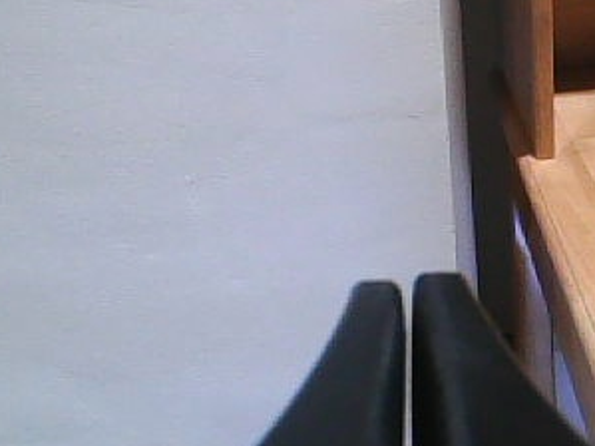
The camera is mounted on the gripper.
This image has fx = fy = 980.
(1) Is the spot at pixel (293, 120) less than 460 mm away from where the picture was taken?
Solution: Nope.
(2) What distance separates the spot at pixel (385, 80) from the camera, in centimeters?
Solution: About 72.9 cm.
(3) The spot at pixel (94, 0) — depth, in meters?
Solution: About 0.724 m.
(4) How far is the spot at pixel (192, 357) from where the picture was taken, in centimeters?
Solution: About 84.9 cm.
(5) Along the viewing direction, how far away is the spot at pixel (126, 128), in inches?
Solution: About 30.2 in.
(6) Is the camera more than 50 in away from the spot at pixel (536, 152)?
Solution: Nope.
